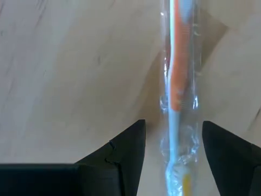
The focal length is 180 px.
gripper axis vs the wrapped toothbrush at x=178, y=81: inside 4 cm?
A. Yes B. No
A
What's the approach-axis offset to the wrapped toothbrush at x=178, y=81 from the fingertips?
1.2 cm
